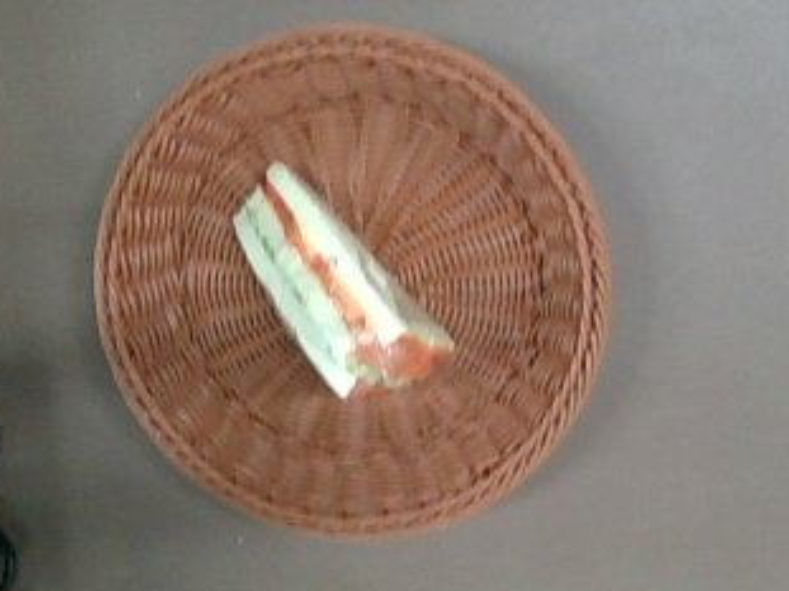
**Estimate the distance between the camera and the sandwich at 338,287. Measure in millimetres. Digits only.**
515

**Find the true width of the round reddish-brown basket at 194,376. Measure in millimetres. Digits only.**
293

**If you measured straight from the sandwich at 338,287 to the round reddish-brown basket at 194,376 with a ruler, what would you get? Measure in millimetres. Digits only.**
141

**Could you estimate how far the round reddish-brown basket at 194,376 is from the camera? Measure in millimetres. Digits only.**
601

